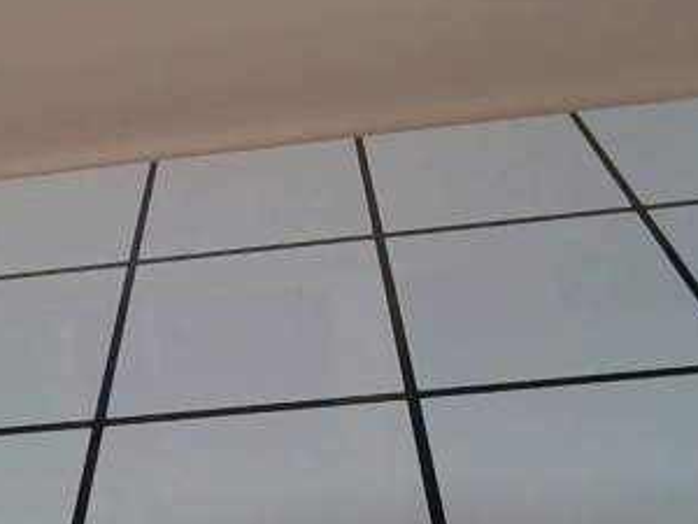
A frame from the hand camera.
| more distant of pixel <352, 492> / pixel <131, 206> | Pixel <131, 206>. |
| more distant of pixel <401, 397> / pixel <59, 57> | Pixel <59, 57>. |
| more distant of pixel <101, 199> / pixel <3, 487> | Pixel <101, 199>. |
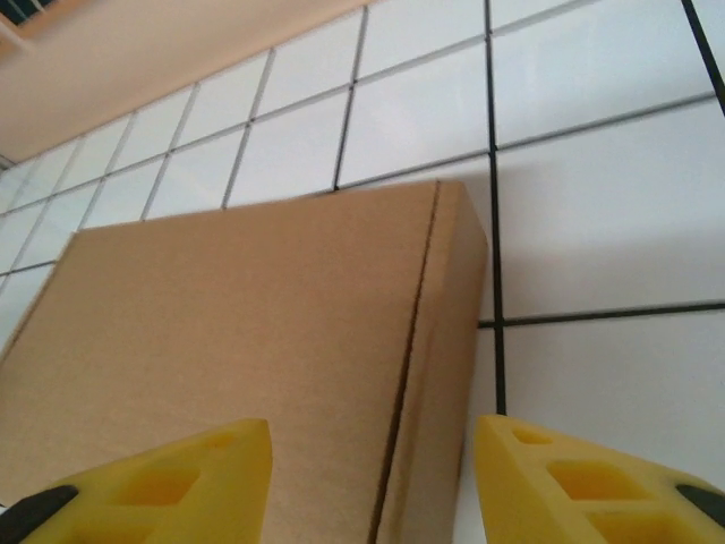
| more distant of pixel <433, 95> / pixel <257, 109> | Pixel <257, 109>. |
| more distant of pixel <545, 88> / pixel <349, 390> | Pixel <545, 88>. |
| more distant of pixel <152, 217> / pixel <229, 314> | Pixel <152, 217>. |
